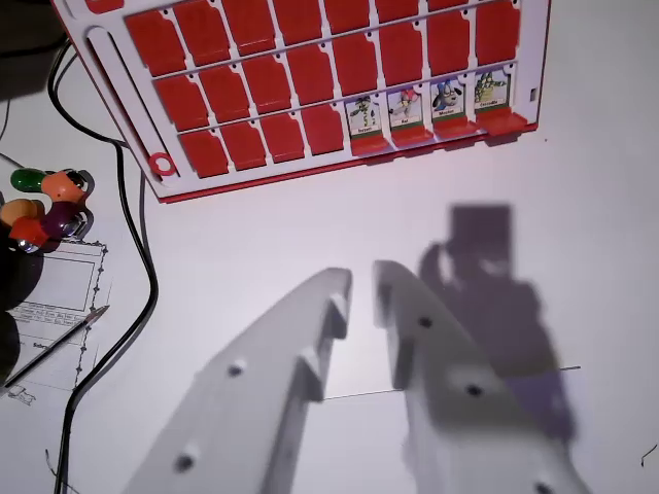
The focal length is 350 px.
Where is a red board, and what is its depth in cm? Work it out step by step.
Location: (309, 72)
Edges: (292, 78), (331, 69)
Size in the image = sqrt((331 - 292)^2 + (78 - 69)^2) = 40 px
True size ≈ 2.7 cm
Distance = focal length * true size / size in the image = 350 * 2.7 / 40 = 23.6 cm
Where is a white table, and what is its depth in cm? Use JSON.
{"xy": [577, 206], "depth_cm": 26.9}
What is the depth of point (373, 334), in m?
0.269
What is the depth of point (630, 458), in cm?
23.4
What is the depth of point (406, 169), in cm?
28.9
